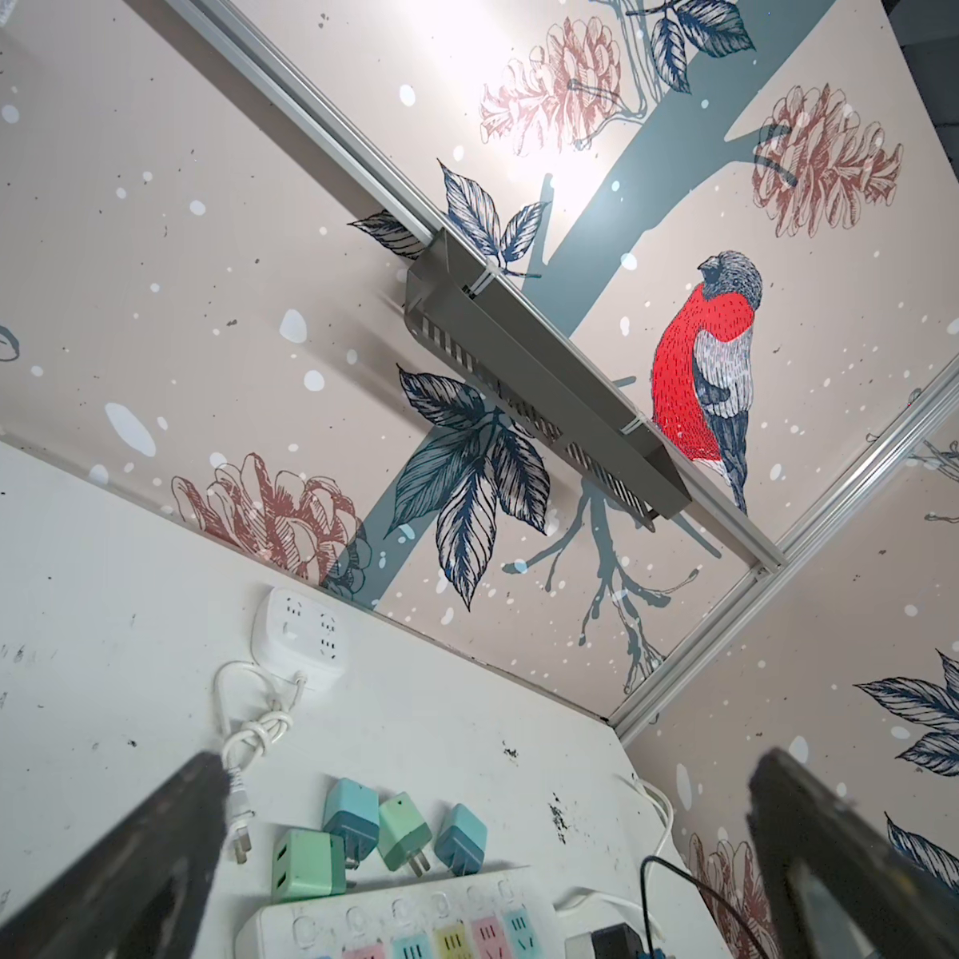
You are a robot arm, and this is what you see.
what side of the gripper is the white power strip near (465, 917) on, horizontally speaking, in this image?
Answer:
left
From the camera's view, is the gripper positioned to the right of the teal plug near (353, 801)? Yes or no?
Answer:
yes
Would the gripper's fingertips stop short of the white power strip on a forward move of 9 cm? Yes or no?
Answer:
yes
